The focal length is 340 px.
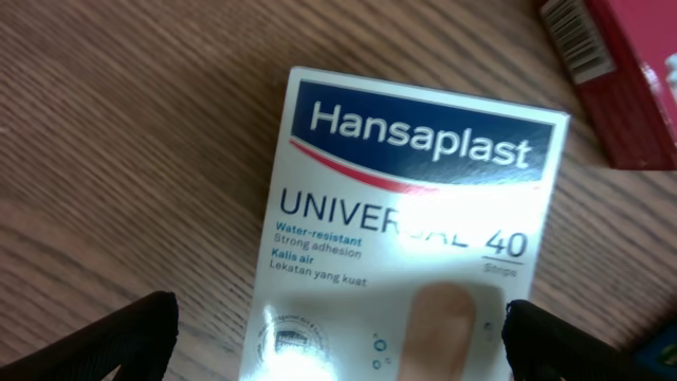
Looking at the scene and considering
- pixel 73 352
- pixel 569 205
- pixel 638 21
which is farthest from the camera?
pixel 569 205

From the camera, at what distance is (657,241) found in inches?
5.11

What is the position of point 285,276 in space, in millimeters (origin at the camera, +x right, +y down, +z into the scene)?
(-16, 25, 101)

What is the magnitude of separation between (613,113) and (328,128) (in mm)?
98

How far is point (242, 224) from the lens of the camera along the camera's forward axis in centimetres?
13.7

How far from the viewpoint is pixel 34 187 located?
0.140 meters

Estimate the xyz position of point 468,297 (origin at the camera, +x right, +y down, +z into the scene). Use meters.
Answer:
(0.037, 0.031, 0.099)

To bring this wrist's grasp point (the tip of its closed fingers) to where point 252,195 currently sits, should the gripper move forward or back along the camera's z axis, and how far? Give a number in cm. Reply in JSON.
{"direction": "forward", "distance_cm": 4.1}

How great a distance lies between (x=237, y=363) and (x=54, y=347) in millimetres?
89

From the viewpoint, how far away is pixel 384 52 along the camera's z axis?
13.0cm

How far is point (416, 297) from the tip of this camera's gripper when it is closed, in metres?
0.024

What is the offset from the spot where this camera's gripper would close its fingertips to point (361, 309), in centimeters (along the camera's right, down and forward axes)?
(0.7, 0.1, 0.5)

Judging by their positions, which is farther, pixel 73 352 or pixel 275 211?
pixel 275 211

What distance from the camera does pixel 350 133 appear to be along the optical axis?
0.321ft

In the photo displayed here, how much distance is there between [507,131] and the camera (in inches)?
3.80

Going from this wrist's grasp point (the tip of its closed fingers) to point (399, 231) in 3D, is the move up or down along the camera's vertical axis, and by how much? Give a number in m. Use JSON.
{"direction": "up", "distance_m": 0.022}

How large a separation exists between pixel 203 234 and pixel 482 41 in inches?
5.18

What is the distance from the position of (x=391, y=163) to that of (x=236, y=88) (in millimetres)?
73

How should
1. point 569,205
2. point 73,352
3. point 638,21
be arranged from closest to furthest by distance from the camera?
1. point 73,352
2. point 638,21
3. point 569,205

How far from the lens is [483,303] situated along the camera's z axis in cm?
9.9

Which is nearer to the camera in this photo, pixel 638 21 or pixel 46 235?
pixel 638 21

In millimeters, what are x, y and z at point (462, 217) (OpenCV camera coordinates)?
(35, 7, 98)

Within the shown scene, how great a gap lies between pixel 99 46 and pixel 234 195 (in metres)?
0.080

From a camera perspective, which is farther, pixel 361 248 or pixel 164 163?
pixel 164 163

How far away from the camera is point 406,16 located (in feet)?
0.424

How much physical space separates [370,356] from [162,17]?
14.5 cm

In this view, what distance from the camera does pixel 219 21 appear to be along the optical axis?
0.435 feet
